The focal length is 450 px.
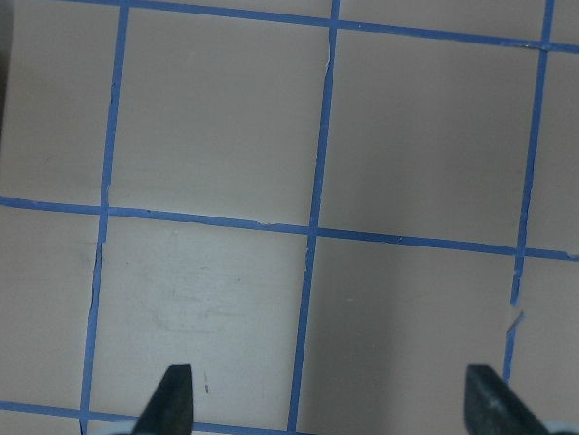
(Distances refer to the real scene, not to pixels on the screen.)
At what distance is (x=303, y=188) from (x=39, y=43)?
13.60 inches

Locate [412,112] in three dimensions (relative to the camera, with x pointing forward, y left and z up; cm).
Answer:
(51.5, -14.1, 12.1)

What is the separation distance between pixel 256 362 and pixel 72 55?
1.349 feet

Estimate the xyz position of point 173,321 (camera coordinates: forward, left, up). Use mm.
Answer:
(519, 134, -120)

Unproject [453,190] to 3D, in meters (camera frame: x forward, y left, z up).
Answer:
(0.517, -0.190, 0.031)

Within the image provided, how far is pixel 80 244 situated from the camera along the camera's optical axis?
0.52 m

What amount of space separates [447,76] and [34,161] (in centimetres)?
48.4

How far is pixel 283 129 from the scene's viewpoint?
51.5 cm

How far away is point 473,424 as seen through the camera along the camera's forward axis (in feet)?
0.46

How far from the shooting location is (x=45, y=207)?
0.52 m

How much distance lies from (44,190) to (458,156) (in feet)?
1.57

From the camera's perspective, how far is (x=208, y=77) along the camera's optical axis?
513 millimetres

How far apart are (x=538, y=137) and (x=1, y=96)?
2.035ft

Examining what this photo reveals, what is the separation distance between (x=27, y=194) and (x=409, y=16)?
0.48m

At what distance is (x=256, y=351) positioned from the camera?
1.705ft

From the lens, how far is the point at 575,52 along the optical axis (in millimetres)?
514

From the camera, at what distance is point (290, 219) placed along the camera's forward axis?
1.696 ft

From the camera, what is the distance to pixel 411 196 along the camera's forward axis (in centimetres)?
51.7
